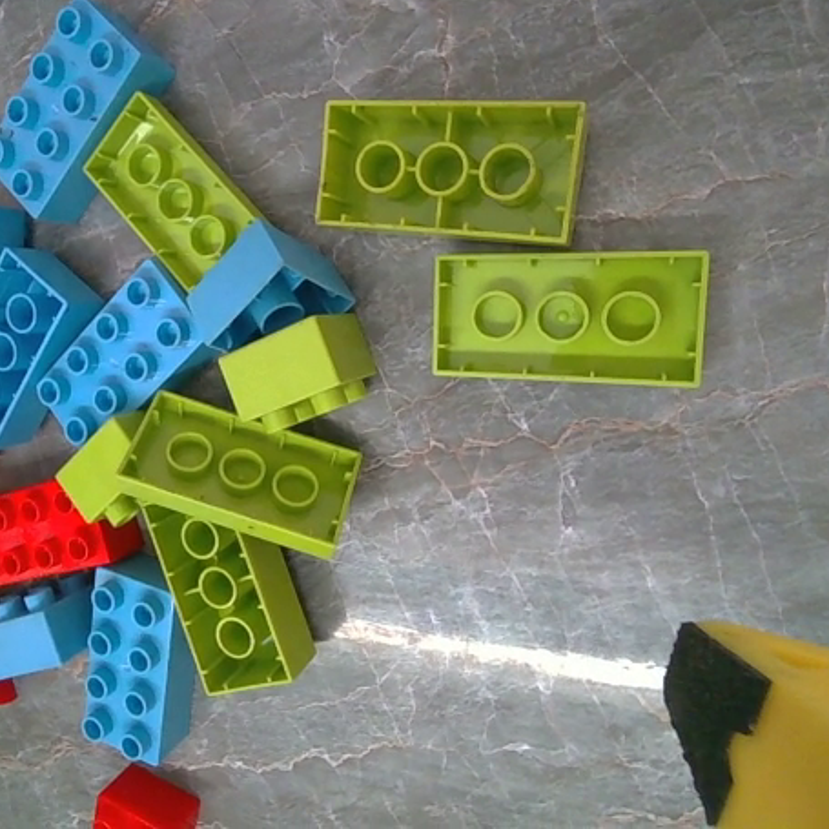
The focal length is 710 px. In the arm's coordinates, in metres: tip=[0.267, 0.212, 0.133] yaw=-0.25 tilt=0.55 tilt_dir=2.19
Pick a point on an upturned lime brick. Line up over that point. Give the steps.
Upturned lime brick: at (228, 600)
Going straight down, the gripper lands at: (496, 469)
Error right in the picture ≈ -0.076 m
Error up in the picture ≈ -0.044 m
Picture right, in the arm's axes = (cos(yaw), sin(yaw)) = (cos(-0.25), sin(-0.25)) = (0.969, -0.247)
Picture up, in the arm's axes = (-sin(yaw), cos(yaw)) = (0.247, 0.969)
Move = error right × picture right + error up × picture up = -0.076 × (0.969, -0.247) + (-0.044) × (0.247, 0.969) = (-0.085, -0.024) m
Goal = tip + move = (0.267, 0.212) + (-0.085, -0.024) = (0.182, 0.188) m
Distance to move = √((-0.085)² + (-0.024)²) = 0.088 m
Lined up before moving (within 0.02 m)? 0.088 ≥ 0.02, so no
